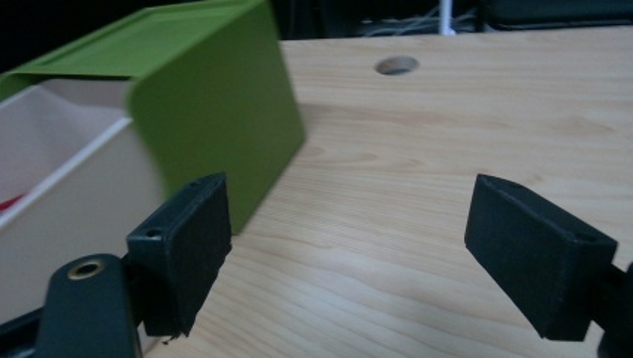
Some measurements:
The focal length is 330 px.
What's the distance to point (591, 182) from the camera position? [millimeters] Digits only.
210
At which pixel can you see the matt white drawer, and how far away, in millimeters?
(67, 202), 136 mm
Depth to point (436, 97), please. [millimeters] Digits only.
319
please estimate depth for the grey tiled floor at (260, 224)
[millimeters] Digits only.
Not in the image
